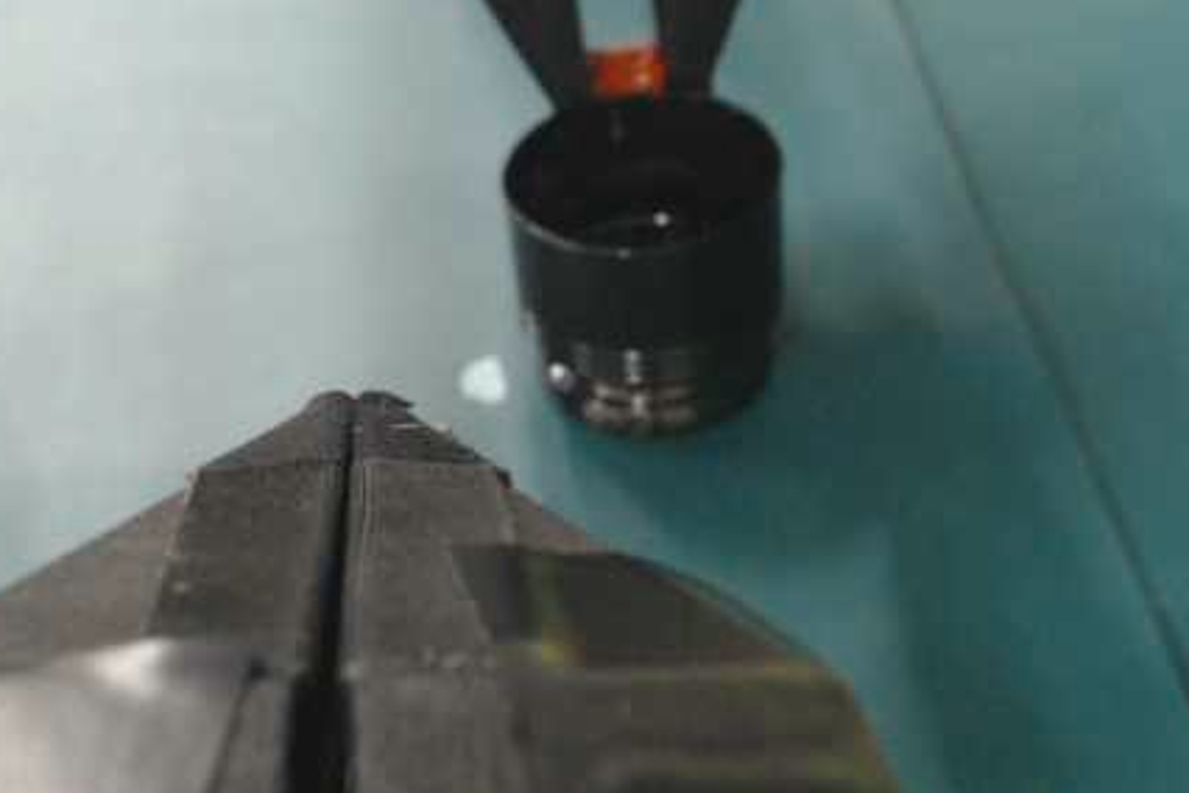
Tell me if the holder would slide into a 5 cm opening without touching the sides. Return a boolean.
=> false
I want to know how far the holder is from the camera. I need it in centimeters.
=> 42.1 cm
